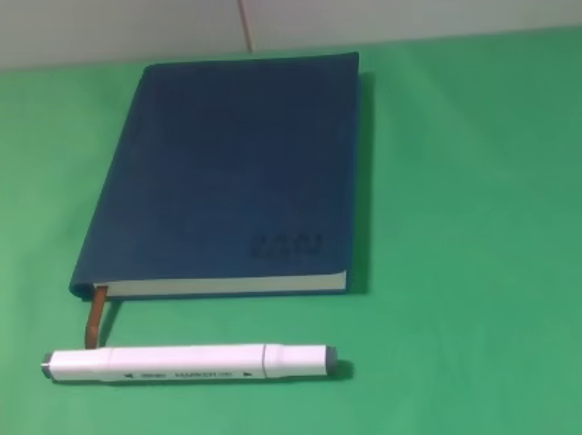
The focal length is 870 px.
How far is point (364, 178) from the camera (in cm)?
56.1
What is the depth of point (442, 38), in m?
0.668
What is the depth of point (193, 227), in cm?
51.6
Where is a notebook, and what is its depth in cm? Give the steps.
Pixel: (226, 198)
Opposite edges: (106, 179), (355, 172)
Size in pixels = sqrt((355 - 106)**2 + (179 - 172)**2) = 249 px
True size ~ 15.8 cm
Distance = focal length * true size / size in pixels = 870 * 15.8 / 249 = 55.2 cm
